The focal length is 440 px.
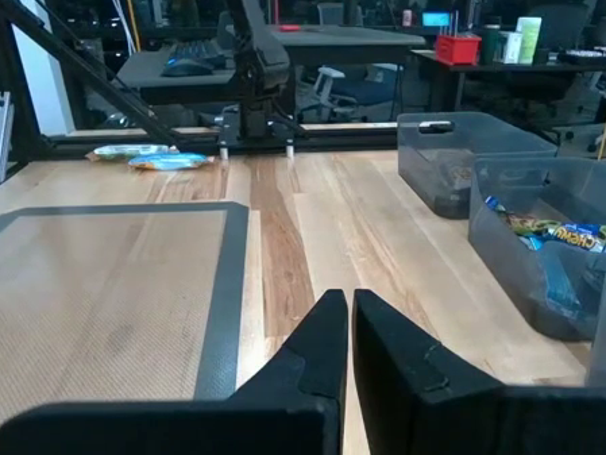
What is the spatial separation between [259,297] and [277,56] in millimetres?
428

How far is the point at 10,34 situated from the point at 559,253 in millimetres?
755

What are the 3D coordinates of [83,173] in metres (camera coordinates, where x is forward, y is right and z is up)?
(0.662, -0.332, 0.081)

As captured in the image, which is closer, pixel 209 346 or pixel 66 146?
pixel 209 346

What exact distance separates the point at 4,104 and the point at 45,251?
1.140 feet

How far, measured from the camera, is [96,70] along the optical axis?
0.684 metres

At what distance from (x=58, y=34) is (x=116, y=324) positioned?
0.523 meters

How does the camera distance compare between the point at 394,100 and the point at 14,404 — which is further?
the point at 394,100

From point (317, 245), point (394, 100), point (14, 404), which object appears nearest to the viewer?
point (14, 404)

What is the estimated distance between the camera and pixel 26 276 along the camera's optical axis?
1.351 feet

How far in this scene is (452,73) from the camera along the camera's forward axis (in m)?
2.474

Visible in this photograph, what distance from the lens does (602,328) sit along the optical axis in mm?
264

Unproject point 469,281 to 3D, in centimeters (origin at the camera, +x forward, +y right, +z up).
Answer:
(40.1, 15.2, -5.0)

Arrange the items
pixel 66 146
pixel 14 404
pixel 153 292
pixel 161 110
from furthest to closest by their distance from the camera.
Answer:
1. pixel 161 110
2. pixel 66 146
3. pixel 153 292
4. pixel 14 404

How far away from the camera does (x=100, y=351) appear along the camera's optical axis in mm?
319

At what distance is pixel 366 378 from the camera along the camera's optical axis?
8.4 cm

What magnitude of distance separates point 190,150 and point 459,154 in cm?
43.6

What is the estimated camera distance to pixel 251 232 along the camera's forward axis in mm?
490

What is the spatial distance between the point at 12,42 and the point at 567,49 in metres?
2.954

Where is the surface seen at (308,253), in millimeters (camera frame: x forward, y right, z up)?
(449, 6, -26)

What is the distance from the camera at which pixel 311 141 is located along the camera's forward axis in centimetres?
76.1

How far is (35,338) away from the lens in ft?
1.093

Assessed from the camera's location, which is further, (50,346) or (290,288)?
(290,288)
